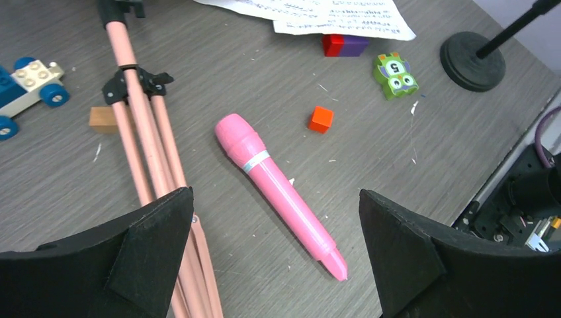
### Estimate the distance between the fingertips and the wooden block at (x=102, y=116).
29 cm

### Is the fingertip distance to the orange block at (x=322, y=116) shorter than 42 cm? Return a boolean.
True

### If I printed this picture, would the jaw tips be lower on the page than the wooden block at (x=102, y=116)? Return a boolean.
True

